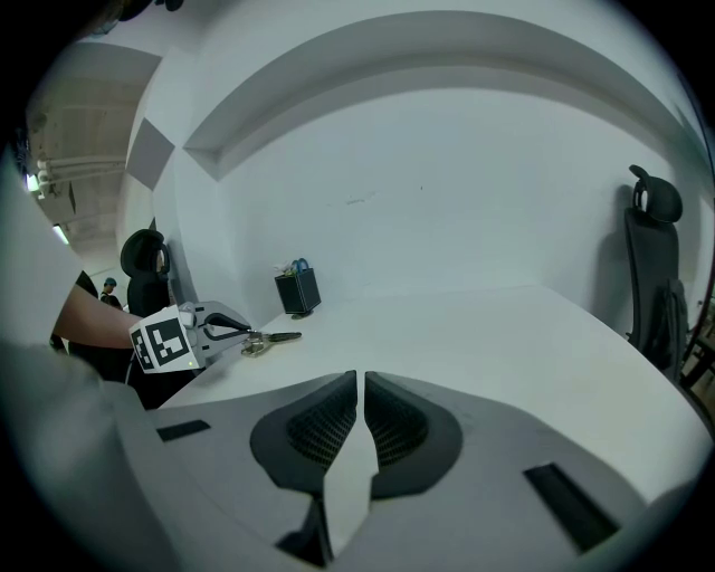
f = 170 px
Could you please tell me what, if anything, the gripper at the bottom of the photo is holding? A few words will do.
Nothing; its jaws are empty.
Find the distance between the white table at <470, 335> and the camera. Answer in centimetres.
approx. 26.7 cm
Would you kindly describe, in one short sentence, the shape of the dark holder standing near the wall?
It is a box shape with flat sides and an open top.
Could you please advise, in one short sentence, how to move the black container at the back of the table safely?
Grip it gently by its sides and keep it upright so that the things inside don't spill out.
